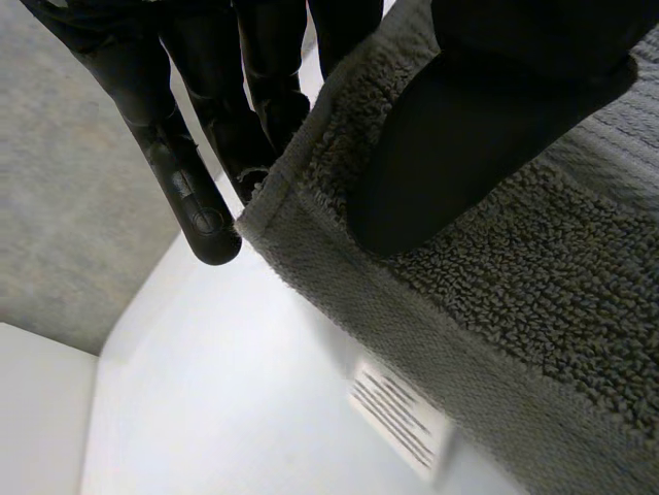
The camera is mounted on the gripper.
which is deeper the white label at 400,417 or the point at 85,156 The point at 85,156.
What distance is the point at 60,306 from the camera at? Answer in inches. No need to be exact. 21 inches.
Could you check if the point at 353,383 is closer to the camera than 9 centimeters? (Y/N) N.
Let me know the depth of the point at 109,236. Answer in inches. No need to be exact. 21 inches.
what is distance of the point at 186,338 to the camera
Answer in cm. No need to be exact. 35 centimeters.
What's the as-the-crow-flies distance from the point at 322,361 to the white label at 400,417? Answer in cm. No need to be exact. 6 centimeters.
